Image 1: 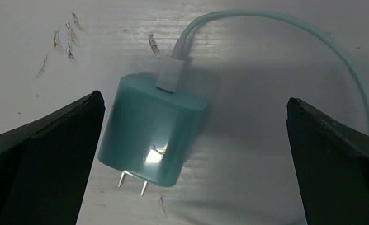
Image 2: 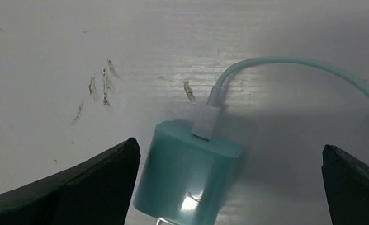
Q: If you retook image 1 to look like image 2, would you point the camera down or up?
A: up
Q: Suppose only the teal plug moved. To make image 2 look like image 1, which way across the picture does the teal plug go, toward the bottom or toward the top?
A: toward the top
